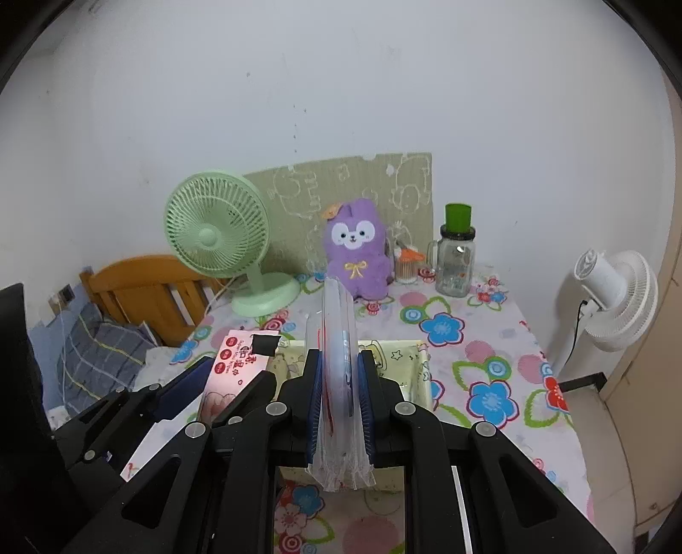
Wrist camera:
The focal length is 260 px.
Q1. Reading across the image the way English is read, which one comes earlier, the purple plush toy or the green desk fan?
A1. The green desk fan

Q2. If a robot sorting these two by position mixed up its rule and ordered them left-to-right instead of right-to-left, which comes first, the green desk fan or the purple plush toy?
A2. The green desk fan

